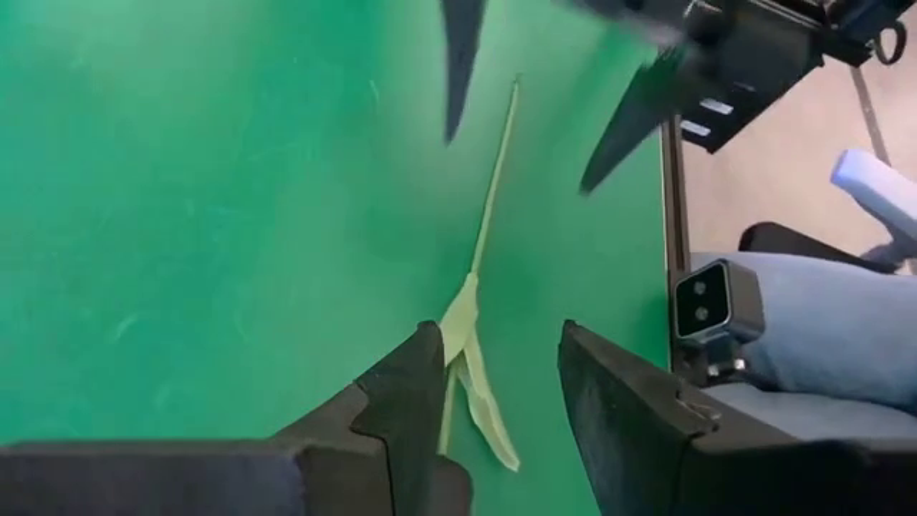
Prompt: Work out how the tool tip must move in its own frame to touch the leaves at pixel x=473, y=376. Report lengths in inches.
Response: 0.2 inches left, 3.7 inches down, 5.0 inches forward

